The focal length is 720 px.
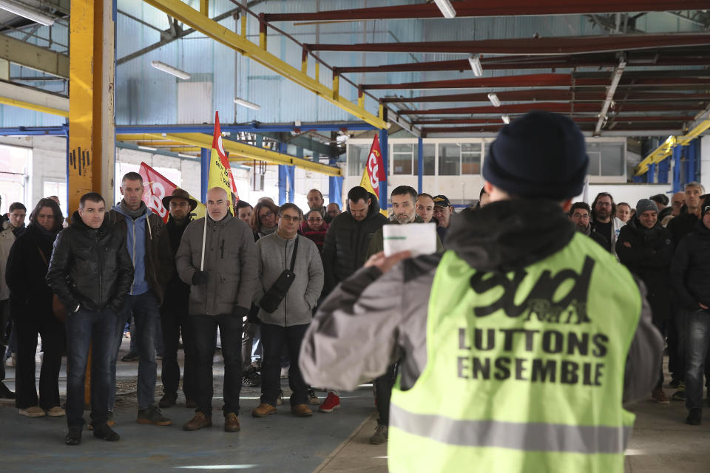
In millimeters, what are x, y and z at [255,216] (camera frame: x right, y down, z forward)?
(-993, -203, 7156)

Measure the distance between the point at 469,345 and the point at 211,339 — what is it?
421 centimetres

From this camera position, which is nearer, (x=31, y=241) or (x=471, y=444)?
(x=471, y=444)

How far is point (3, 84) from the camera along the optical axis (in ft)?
44.5

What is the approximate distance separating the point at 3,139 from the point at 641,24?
61.0 feet

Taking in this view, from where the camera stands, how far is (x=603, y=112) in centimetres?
1434

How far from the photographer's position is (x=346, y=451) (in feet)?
15.5

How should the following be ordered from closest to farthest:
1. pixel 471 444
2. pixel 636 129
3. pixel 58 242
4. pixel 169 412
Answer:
pixel 471 444, pixel 58 242, pixel 169 412, pixel 636 129

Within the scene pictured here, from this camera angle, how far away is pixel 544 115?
140cm

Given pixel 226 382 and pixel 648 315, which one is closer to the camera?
pixel 648 315

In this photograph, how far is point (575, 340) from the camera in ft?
4.34

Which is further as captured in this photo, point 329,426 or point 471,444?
point 329,426

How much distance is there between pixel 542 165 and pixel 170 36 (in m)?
19.4

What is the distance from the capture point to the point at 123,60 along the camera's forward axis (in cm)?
1938

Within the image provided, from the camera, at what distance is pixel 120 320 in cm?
515

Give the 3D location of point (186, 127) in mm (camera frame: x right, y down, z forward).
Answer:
(-4325, -2804, 18438)

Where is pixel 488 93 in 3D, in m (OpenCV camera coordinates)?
(2.54, -2.72, 13.62)

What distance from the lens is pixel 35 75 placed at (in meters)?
19.5

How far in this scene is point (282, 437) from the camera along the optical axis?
16.6 ft

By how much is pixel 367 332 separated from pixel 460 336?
0.61 feet

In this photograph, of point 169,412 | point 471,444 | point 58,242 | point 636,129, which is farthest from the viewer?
point 636,129

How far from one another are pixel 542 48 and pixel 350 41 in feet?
33.3

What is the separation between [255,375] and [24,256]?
2.49m
